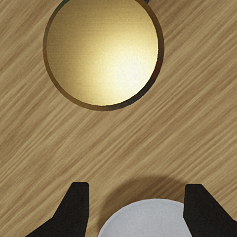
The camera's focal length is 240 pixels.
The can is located 8 cm from the end effector's fingertips.
